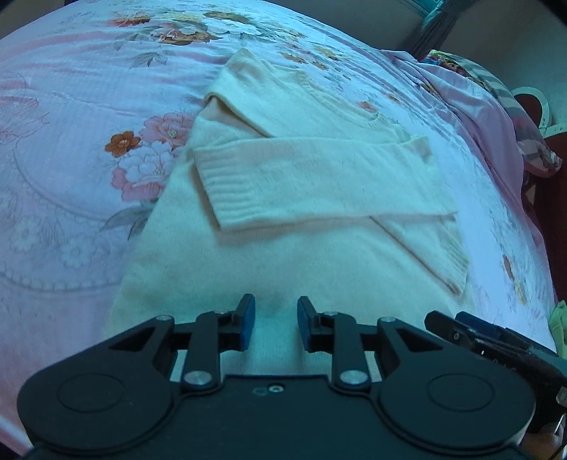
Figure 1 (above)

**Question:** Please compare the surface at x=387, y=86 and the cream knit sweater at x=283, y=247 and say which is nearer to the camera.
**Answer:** the cream knit sweater at x=283, y=247

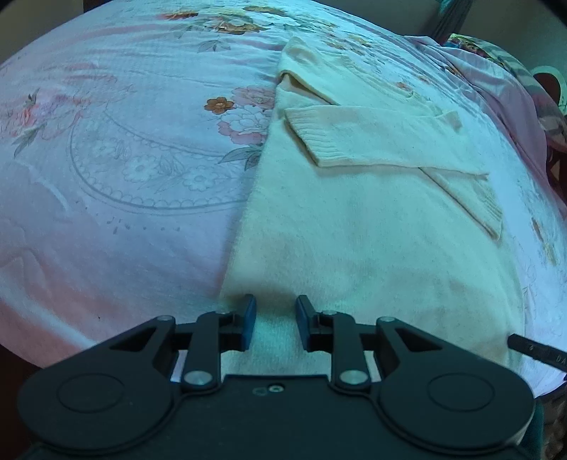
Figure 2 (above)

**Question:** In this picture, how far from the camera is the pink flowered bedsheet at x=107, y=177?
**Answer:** 16.9 centimeters

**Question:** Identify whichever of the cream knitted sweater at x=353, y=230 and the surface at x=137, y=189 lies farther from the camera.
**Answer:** the cream knitted sweater at x=353, y=230

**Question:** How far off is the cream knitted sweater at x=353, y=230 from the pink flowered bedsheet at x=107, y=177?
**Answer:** 19.7 centimeters

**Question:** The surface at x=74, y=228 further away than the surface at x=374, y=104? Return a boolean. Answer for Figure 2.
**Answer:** false

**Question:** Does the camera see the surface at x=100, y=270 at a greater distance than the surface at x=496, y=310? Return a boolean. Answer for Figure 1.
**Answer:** false

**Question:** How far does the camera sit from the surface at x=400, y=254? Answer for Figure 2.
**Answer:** 20.1 centimeters

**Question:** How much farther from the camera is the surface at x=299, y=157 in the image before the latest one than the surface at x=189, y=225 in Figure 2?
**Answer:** 7.5 centimeters

